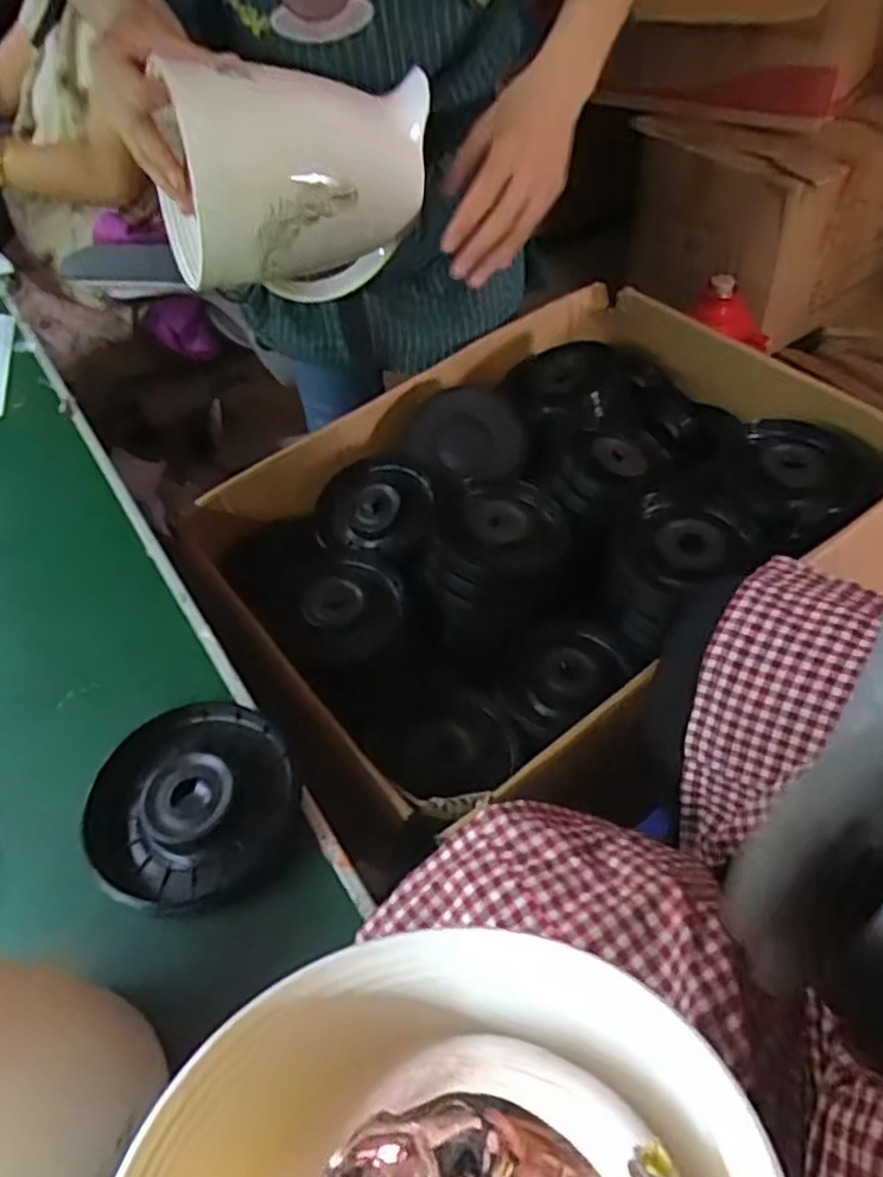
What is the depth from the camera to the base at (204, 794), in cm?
50.2
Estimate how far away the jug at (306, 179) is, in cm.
59.0
